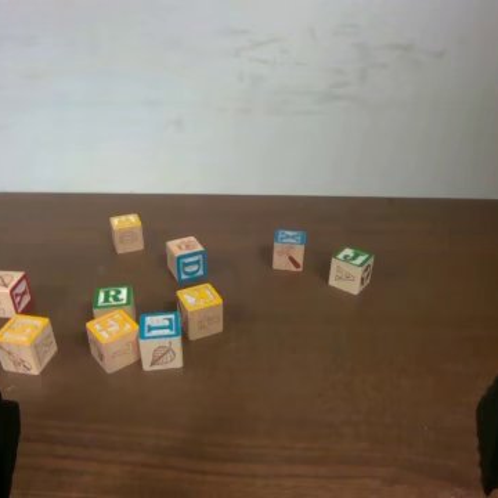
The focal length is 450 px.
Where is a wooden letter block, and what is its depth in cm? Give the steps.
Position in the image: (111, 329)
Endpoints: (104, 316), (126, 366)
Span in pixels = sqrt((126 - 104)^2 + (366 - 316)^2) = 55 px
True span: about 4.1 cm
Depth = focal length * true span / span in pixels = 450 * 4.1 / 55 = 33.5 cm
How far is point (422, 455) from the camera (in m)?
0.276
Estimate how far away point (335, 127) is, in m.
0.596
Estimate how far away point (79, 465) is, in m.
0.271
